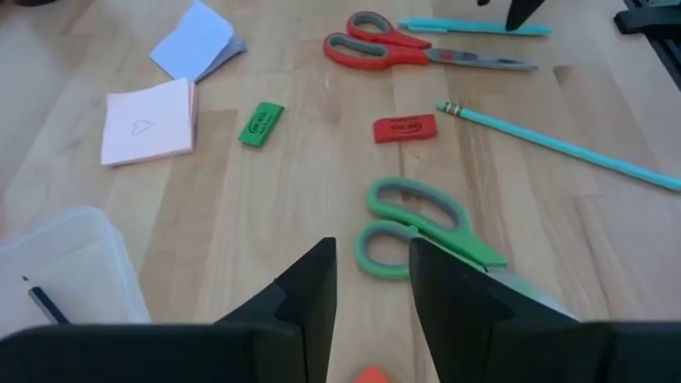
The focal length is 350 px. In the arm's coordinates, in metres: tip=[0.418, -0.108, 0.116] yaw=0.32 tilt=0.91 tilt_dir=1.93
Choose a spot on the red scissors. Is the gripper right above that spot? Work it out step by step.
Red scissors: at (394, 48)
Spot straight below the gripper: (372, 328)
Offset right in the image ≈ 0.033 m
Offset up in the image ≈ 0.242 m
Image right, in the arm's axes = (cos(yaw), sin(yaw)) = (cos(0.32), sin(0.32)) = (0.949, 0.315)
Image up, in the arm's axes = (-sin(yaw), cos(yaw)) = (-0.315, 0.949)
Move = offset right * image right + offset up * image up = 0.033 * (0.949, 0.315) + 0.242 * (-0.315, 0.949) = (-0.045, 0.240) m
Goal = tip + move = (0.418, -0.108) + (-0.045, 0.240) = (0.373, 0.132) m
Length of the move = sqrt((-0.045)^2 + 0.240^2) = 0.244 m
Lined up (within 0.02 m)? 0.244 >= 0.02, so no
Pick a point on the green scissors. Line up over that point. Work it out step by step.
Green scissors: at (458, 238)
Spot straight below the gripper: (372, 328)
Offset right in the image ≈ 0.058 m
Offset up in the image ≈ 0.052 m
Image right, in the arm's axes = (cos(yaw), sin(yaw)) = (cos(0.32), sin(0.32)) = (0.949, 0.315)
Image up, in the arm's axes = (-sin(yaw), cos(yaw)) = (-0.315, 0.949)
Move = offset right * image right + offset up * image up = 0.058 * (0.949, 0.315) + 0.052 * (-0.315, 0.949) = (0.039, 0.068) m
Goal = tip + move = (0.418, -0.108) + (0.039, 0.068) = (0.457, -0.040) m
Length of the move = sqrt(0.039^2 + 0.068^2) = 0.078 m
Lined up already (within 0.02 m)? 0.078 >= 0.02, so no
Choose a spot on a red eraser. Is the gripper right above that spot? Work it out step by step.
Red eraser: at (415, 127)
Spot straight below the gripper: (372, 328)
Offset right in the image ≈ 0.042 m
Offset up in the image ≈ 0.149 m
Image right, in the arm's axes = (cos(yaw), sin(yaw)) = (cos(0.32), sin(0.32)) = (0.949, 0.315)
Image up, in the arm's axes = (-sin(yaw), cos(yaw)) = (-0.315, 0.949)
Move = offset right * image right + offset up * image up = 0.042 * (0.949, 0.315) + 0.149 * (-0.315, 0.949) = (-0.007, 0.155) m
Goal = tip + move = (0.418, -0.108) + (-0.007, 0.155) = (0.411, 0.047) m
Length of the move = sqrt((-0.007)^2 + 0.155^2) = 0.155 m
Lined up (within 0.02 m)? 0.155 >= 0.02, so no
